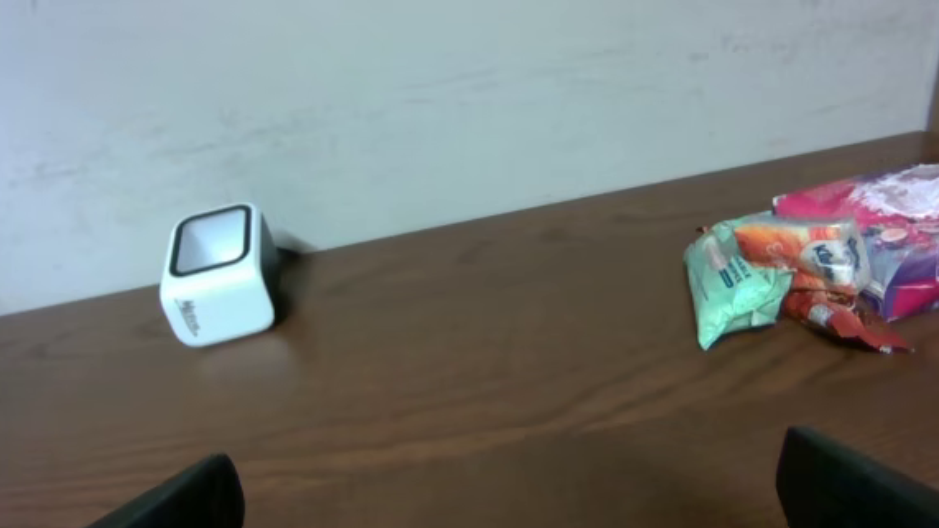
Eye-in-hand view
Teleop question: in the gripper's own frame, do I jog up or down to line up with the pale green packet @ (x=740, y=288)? down
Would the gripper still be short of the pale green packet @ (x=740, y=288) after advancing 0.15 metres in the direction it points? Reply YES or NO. YES
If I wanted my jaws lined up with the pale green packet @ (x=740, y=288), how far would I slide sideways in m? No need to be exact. right: 0.17
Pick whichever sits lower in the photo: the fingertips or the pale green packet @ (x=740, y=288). the fingertips
